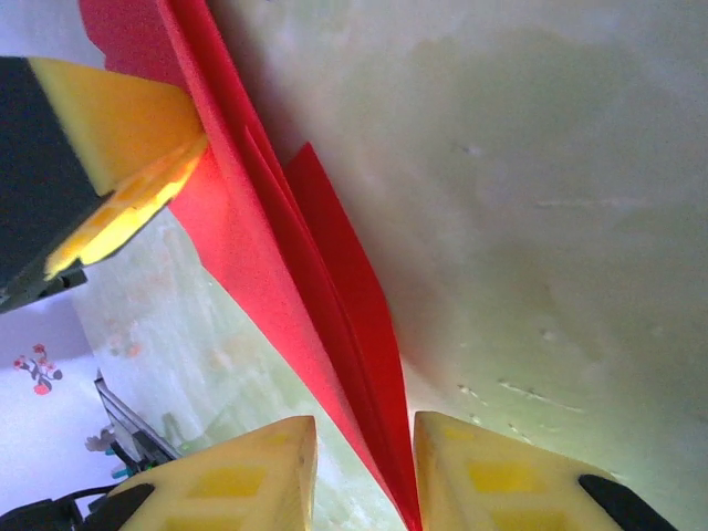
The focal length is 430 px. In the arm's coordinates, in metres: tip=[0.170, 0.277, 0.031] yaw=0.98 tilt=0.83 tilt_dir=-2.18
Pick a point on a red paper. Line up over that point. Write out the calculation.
Red paper: pixel (269, 229)
Where the gripper would land: (375, 427)
Offset right in the image ~ -0.036 m
Offset up in the image ~ 0.037 m
Image right, in the arm's axes = (cos(yaw), sin(yaw)) = (cos(0.98), sin(0.98)) = (0.557, 0.830)
Image up, in the arm's axes = (-sin(yaw), cos(yaw)) = (-0.830, 0.557)
Move = offset right * image right + offset up * image up = -0.036 * (0.557, 0.830) + 0.037 * (-0.830, 0.557) = (-0.051, -0.009) m
Goal = tip + move = (0.170, 0.277) + (-0.051, -0.009) = (0.119, 0.268) m
Length of the move = sqrt((-0.051)**2 + (-0.009)**2) = 0.052 m
Lined up before the move (within 0.02 m)? 0.052 >= 0.02, so no
